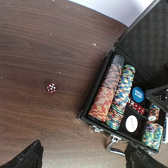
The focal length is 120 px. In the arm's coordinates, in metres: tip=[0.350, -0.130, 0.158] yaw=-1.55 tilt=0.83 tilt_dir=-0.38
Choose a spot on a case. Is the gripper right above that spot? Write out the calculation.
Case: at (156, 35)
Going straight down, the gripper lands at: (55, 134)
Error right in the picture ≈ 0.217 m
Error up in the picture ≈ 0.235 m
Picture right, in the arm's axes = (cos(yaw), sin(yaw)) = (cos(-1.55), sin(-1.55)) = (0.021, -1.000)
Picture up, in the arm's axes = (-sin(yaw), cos(yaw)) = (1.000, 0.021)
Move = error right · picture right + error up · picture up = 0.217 · (0.021, -1.000) + 0.235 · (1.000, 0.021) = (0.240, -0.212) m
Target = tip + move = (0.350, -0.130) + (0.240, -0.212) = (0.590, -0.342) m
Distance to move = √(0.240² + (-0.212)²) = 0.320 m
Lined up (within 0.02 m)? 0.320 ≥ 0.02, so no
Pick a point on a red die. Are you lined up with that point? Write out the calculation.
Red die: at (51, 88)
Going straight down, the gripper lands at: (55, 134)
Error right in the picture ≈ -0.014 m
Error up in the picture ≈ 0.094 m
Picture right, in the arm's axes = (cos(yaw), sin(yaw)) = (cos(-1.55), sin(-1.55)) = (0.021, -1.000)
Picture up, in the arm's axes = (-sin(yaw), cos(yaw)) = (1.000, 0.021)
Move = error right · picture right + error up · picture up = -0.014 · (0.021, -1.000) + 0.094 · (1.000, 0.021) = (0.094, 0.016) m
Target = tip + move = (0.350, -0.130) + (0.094, 0.016) = (0.444, -0.114) m
Distance to move = √(0.094² + 0.016²) = 0.095 m
Lined up (within 0.02 m)? 0.095 ≥ 0.02, so no
